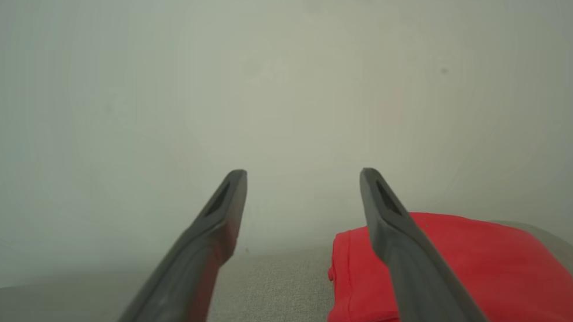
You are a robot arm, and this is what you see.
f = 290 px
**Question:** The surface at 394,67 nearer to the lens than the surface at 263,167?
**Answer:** Yes.

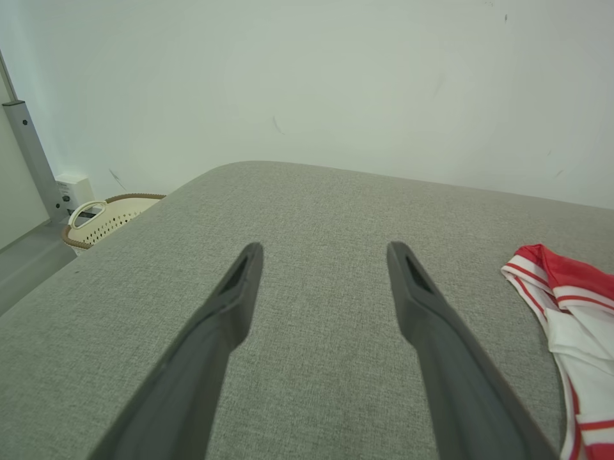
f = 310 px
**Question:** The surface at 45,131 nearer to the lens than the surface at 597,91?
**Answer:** No.

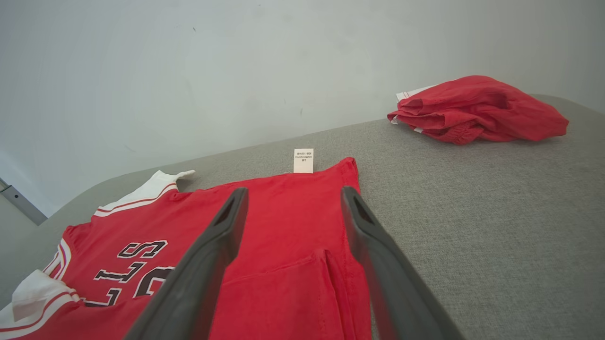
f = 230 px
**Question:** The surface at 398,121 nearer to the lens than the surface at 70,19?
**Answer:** Yes.

